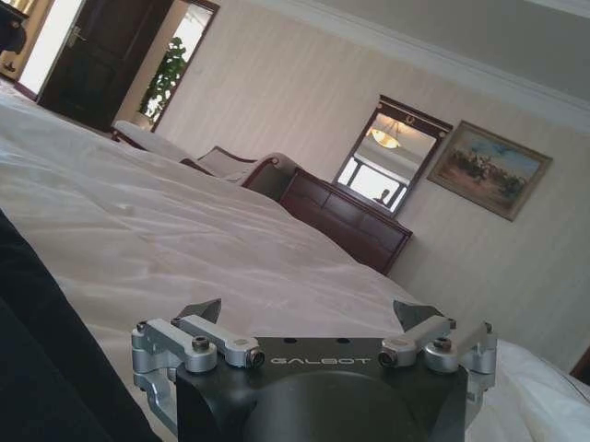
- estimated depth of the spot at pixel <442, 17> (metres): 2.867
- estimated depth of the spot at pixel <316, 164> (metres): 3.682
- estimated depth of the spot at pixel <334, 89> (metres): 3.679
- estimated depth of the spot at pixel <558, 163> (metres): 2.964
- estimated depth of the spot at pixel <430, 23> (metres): 3.019
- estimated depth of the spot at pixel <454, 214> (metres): 3.210
